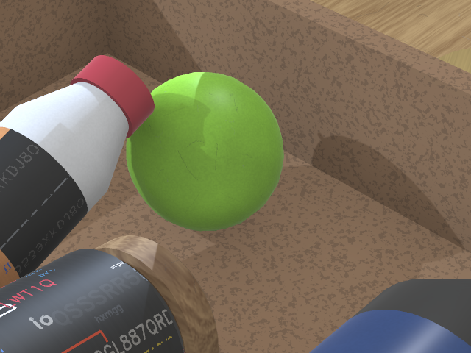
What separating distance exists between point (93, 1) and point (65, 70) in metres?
0.036

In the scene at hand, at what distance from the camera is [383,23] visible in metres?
0.580

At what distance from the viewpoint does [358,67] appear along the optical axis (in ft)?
1.423

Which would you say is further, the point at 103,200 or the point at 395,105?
the point at 103,200

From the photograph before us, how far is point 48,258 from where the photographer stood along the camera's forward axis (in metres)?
0.432

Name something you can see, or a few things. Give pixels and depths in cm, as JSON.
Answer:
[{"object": "bottle", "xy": [62, 159], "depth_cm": 37.2}]

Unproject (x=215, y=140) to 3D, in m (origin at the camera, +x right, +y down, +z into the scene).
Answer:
(-0.008, -0.014, 0.405)

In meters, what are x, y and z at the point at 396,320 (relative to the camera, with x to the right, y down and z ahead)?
(0.041, 0.037, 0.279)

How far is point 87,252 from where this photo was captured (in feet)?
1.122

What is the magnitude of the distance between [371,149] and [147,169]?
97 millimetres

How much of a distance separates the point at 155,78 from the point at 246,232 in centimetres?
11.6

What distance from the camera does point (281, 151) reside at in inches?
16.84

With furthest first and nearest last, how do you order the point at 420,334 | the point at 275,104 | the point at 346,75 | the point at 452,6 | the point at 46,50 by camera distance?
the point at 452,6
the point at 46,50
the point at 275,104
the point at 346,75
the point at 420,334

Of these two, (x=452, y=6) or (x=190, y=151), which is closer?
(x=190, y=151)

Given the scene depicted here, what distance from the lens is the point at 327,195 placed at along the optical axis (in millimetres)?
466

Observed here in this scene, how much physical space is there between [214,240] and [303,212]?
0.136ft

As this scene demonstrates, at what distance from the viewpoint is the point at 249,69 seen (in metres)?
0.479

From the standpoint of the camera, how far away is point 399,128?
1.426ft
